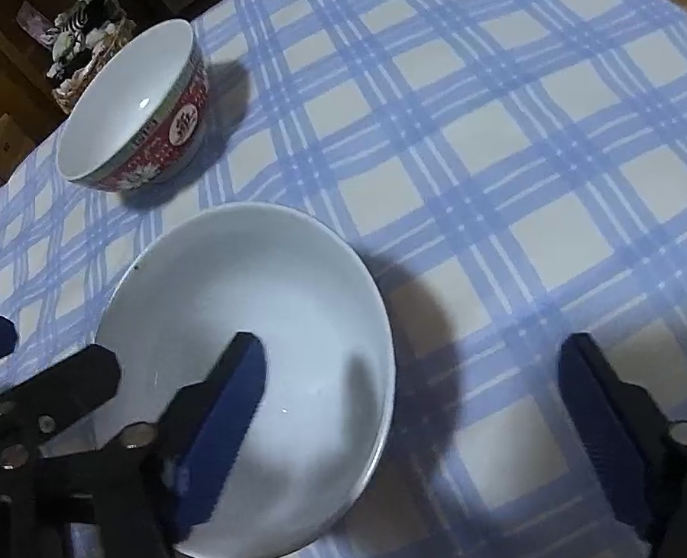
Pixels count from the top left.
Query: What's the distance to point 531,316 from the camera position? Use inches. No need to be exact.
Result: About 6 in.
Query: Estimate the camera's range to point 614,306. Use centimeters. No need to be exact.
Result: About 14 cm.
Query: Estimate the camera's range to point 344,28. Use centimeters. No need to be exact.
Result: About 25 cm.
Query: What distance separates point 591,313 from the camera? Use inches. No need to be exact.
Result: About 6 in.
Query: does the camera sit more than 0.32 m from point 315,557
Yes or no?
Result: No.
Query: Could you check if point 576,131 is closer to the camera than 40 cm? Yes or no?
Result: Yes.
